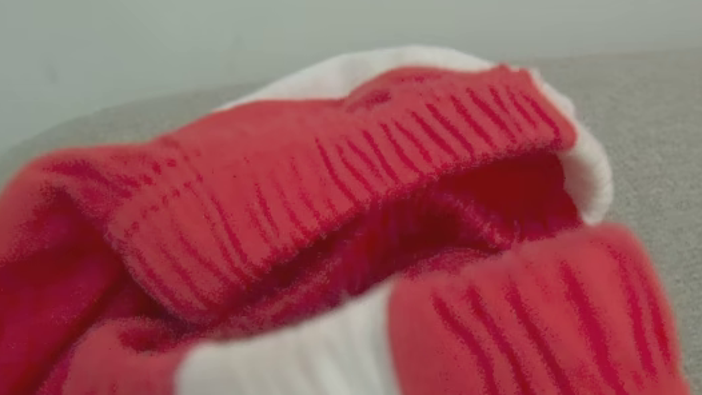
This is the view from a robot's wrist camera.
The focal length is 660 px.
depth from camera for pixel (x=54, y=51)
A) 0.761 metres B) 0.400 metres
B

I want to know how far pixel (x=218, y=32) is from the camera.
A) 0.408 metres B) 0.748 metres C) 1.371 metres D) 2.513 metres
A

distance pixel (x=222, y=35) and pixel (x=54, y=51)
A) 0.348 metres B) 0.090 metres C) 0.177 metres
B

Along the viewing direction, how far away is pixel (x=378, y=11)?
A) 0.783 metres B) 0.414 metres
B

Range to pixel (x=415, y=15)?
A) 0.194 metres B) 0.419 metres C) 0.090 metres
B

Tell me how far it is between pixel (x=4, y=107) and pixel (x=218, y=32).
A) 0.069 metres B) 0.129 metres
B

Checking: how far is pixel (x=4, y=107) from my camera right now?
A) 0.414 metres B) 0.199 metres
A

